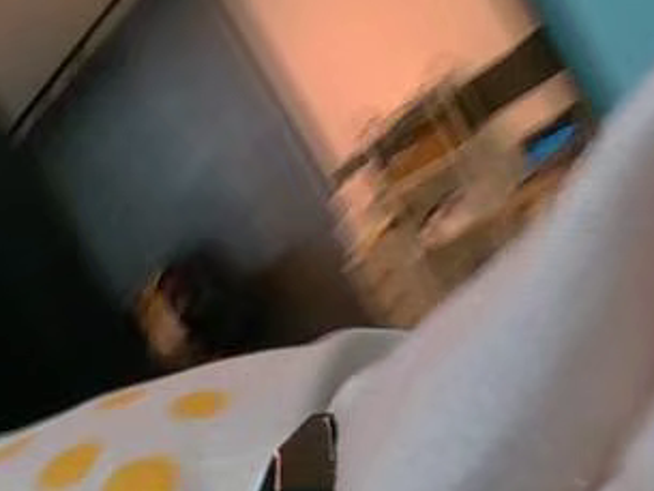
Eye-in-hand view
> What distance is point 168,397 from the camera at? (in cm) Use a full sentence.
Point 168,397 appears at a camera distance of 13.7 cm.
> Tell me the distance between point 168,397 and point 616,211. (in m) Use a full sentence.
distance from point 168,397 to point 616,211 is roughly 0.094 m
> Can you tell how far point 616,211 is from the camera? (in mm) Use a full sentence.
In camera coordinates, point 616,211 has a depth of 59 mm.
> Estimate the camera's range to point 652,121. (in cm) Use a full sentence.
The z-distance from the camera to point 652,121 is 5.9 cm.
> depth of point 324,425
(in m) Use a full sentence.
Relative to the camera, point 324,425 sits at a depth of 0.094 m.
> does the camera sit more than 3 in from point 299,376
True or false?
true
